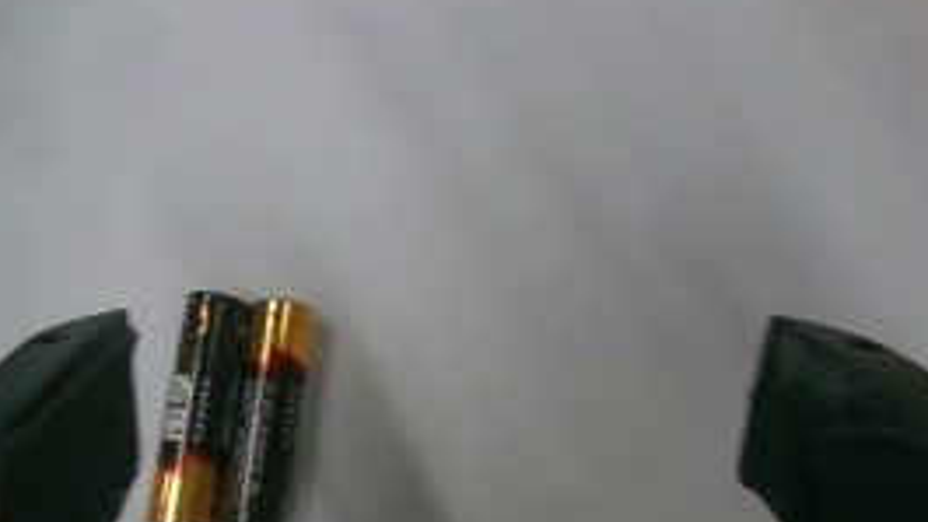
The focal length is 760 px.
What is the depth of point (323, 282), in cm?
17.7
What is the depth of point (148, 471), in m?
0.17
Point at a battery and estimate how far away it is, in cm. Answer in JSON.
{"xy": [197, 443], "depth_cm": 15.4}
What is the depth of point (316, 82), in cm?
19.0
